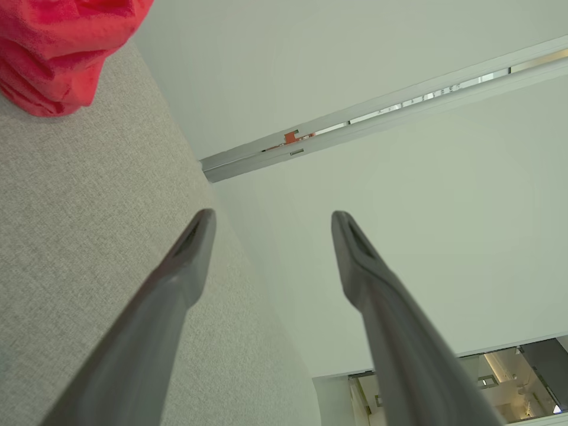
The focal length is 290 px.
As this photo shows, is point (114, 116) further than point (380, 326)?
Yes

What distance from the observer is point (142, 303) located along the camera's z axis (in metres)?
0.066

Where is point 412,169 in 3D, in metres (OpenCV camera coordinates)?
(0.320, -0.110, 0.739)

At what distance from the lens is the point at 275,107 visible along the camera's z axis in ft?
2.172

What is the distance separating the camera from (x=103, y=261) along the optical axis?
0.649ft

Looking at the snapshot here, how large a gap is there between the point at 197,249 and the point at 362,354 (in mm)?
1201

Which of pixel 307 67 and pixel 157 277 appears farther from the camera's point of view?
pixel 307 67

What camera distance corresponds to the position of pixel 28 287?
0.147 meters

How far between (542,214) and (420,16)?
0.622 m

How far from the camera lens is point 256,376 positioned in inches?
15.29

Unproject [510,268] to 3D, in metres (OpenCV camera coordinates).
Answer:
(0.678, 0.168, 0.900)

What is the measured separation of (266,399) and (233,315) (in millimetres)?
136

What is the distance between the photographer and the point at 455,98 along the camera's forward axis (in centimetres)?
64.7

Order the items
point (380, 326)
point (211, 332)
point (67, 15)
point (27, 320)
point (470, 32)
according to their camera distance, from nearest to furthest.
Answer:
point (380, 326) < point (67, 15) < point (27, 320) < point (211, 332) < point (470, 32)

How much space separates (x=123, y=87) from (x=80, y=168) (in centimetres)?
12.2

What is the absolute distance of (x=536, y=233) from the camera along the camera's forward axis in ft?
2.735

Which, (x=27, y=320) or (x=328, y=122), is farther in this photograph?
(x=328, y=122)

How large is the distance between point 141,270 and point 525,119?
842mm

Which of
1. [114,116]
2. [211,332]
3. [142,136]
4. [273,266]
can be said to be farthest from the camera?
[273,266]

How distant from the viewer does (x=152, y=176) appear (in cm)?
28.1

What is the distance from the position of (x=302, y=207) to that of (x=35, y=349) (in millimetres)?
684

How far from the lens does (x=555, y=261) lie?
88.5 cm

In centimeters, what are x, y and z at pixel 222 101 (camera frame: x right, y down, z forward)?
(-14.4, -26.0, 65.4)
